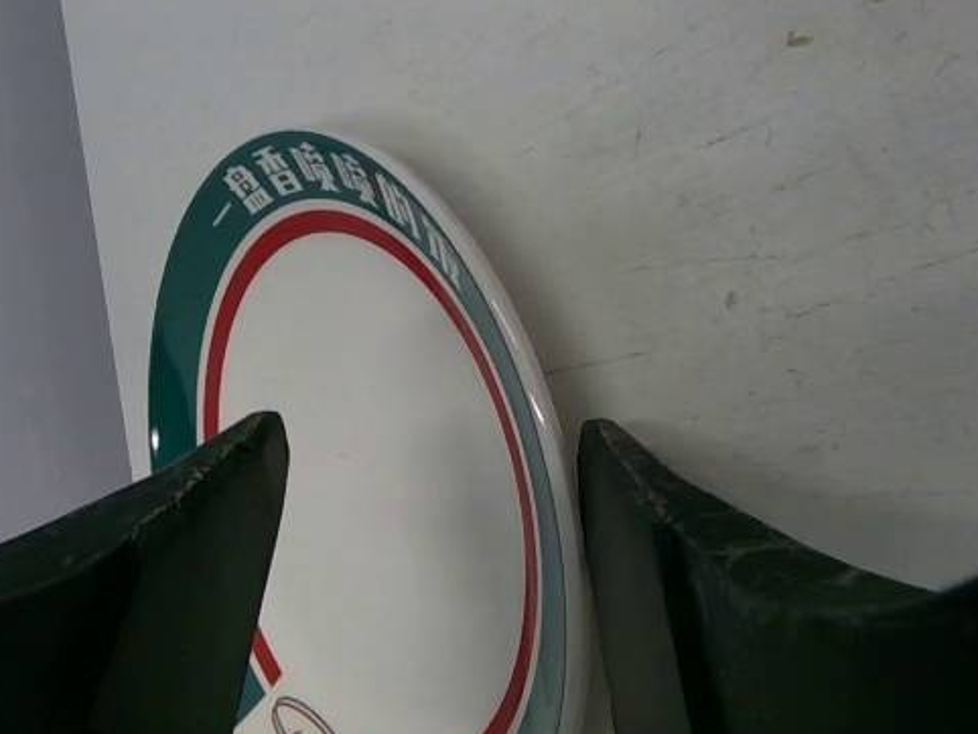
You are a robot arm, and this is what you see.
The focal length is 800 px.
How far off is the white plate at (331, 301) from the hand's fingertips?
~8.4 centimeters
